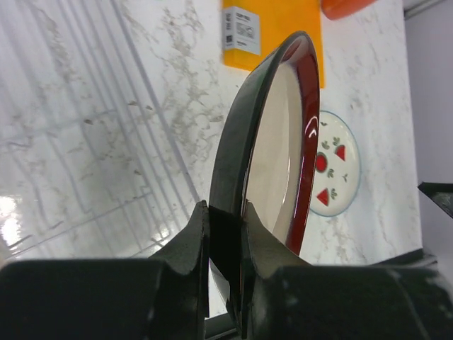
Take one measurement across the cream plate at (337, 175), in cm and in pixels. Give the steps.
Physical size ≈ 20.2 cm
Edge pixels: (332, 215), (342, 121)
Apparent size = √((342 − 332)² + (215 − 121)²) = 95 px
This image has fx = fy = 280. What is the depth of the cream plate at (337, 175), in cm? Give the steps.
Distance = focal length × physical size ÷ apparent size = 280 × 20.2 ÷ 95 = 59.5 cm
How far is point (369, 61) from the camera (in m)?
0.674
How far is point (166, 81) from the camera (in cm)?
39.4
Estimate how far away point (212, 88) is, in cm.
43.2
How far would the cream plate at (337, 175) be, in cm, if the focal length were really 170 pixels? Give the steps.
Distance = focal length × physical size ÷ apparent size = 170 × 20.2 ÷ 95 = 36.1 cm
